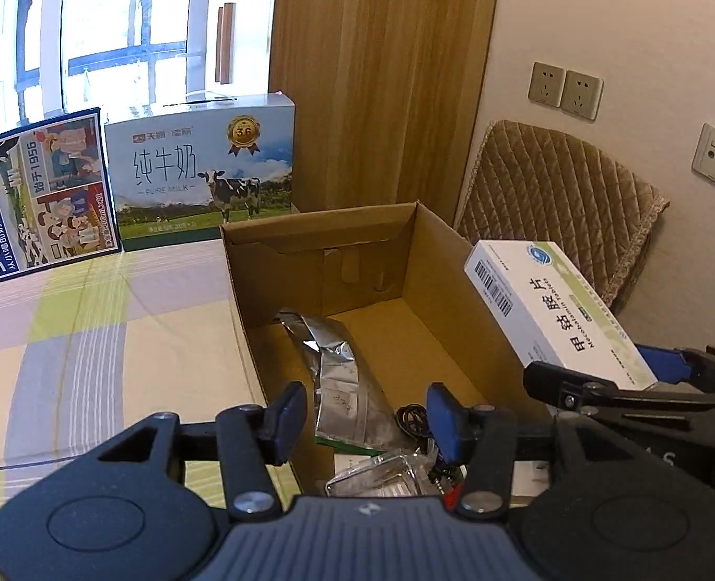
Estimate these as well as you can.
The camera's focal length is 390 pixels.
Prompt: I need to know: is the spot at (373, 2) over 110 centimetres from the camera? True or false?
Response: false

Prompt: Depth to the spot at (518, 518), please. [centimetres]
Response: It's about 5.4 centimetres away.

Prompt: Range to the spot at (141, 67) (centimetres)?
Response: It's 225.8 centimetres away.

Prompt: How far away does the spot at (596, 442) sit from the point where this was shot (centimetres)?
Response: Somewhere near 7.6 centimetres.

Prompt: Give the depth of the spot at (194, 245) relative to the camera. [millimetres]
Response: Roughly 551 millimetres from the viewpoint.

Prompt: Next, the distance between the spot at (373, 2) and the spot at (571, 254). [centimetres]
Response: Close to 59.0 centimetres.

